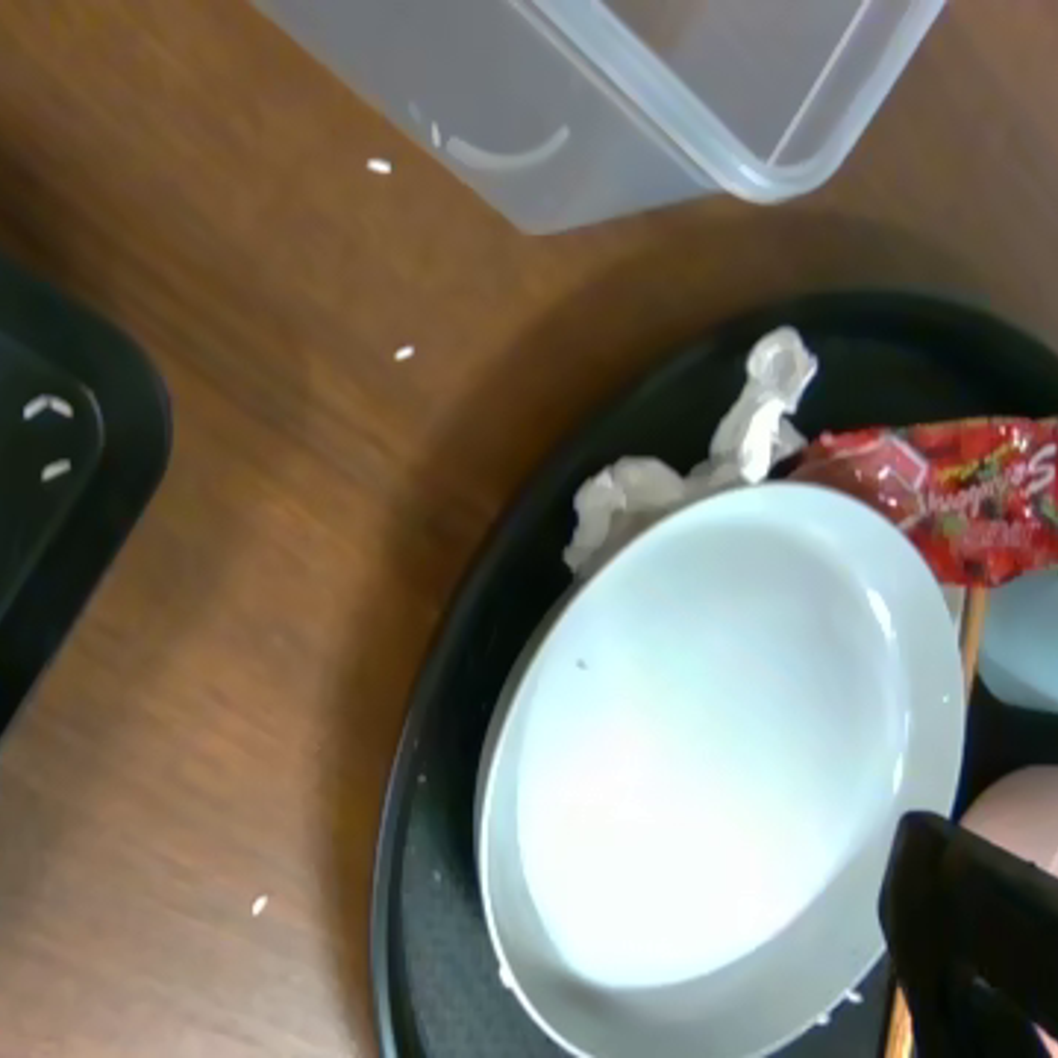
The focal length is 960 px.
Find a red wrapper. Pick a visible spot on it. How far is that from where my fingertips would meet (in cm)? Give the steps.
Where the fingertips would meet: at (419, 869), depth ~ 9.5 cm
Red wrapper: at (977, 483), depth ~ 32.4 cm
Ahead = object depth - fingertip depth = 32.4 - 9.5 = 22.9 cm
Right of the fingertips ~ 18.9 cm
Down from the fingertips ~ -5.0 cm
Distance = sqrt(ahead**2 + right**2 + down**2) = sqrt(22.9**2 + 18.9**2 + (-5.0)**2) = 30.1 cm
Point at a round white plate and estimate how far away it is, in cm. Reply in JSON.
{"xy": [724, 739], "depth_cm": 30.9}
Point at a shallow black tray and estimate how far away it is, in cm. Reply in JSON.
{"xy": [927, 362], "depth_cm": 33.6}
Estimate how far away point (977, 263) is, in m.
0.354
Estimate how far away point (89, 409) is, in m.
0.228
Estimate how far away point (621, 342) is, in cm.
29.2
